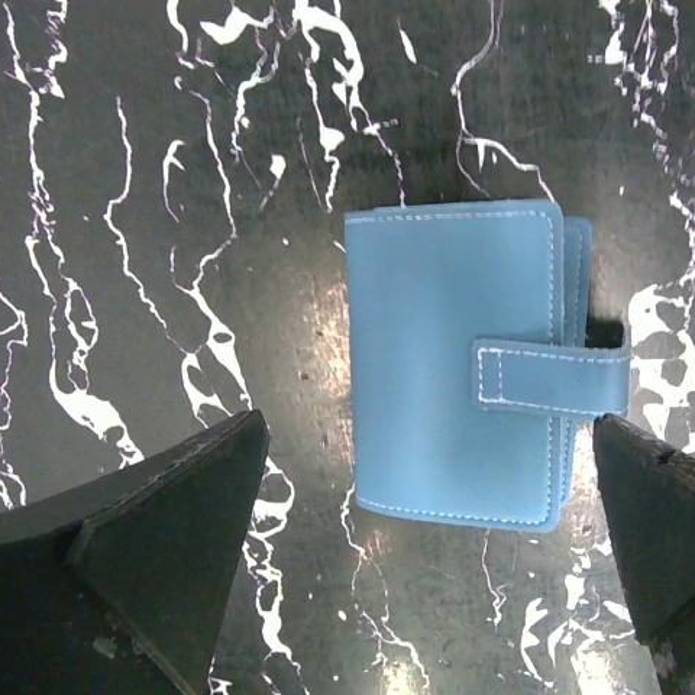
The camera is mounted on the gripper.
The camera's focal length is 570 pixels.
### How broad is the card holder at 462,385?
9.1 centimetres

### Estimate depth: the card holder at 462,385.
17.9 centimetres

